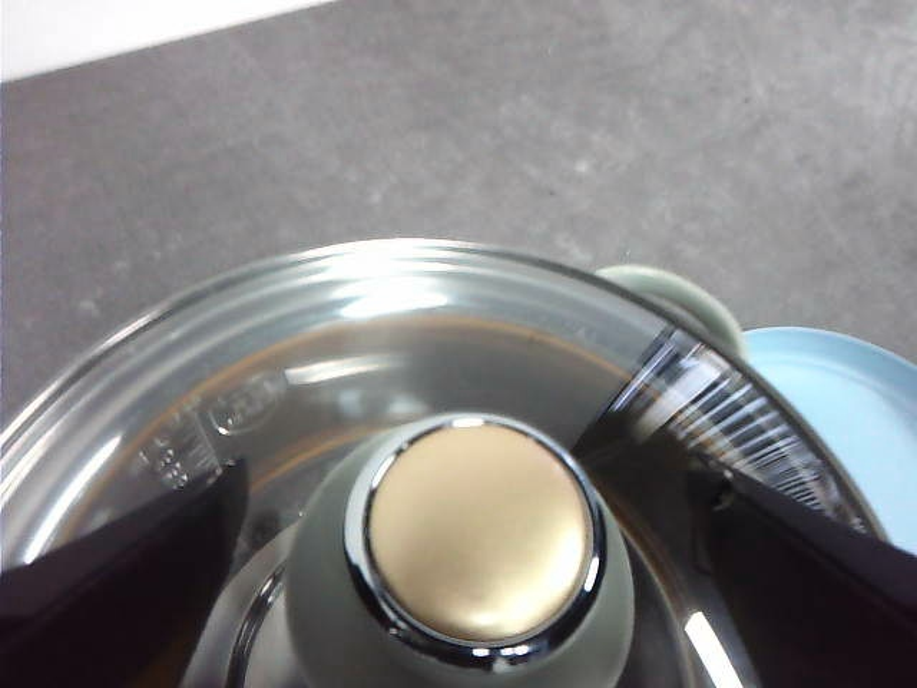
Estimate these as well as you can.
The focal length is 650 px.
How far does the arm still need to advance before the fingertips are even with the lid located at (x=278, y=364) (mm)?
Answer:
78 mm
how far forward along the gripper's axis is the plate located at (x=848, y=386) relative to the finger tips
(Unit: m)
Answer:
0.229 m
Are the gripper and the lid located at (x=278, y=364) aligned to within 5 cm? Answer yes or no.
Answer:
No
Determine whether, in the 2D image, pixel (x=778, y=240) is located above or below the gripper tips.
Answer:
Above
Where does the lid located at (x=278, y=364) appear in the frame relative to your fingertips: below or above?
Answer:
Above
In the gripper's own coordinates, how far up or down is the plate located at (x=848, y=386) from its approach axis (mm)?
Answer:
82 mm down
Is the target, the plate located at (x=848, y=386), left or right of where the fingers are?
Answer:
Right
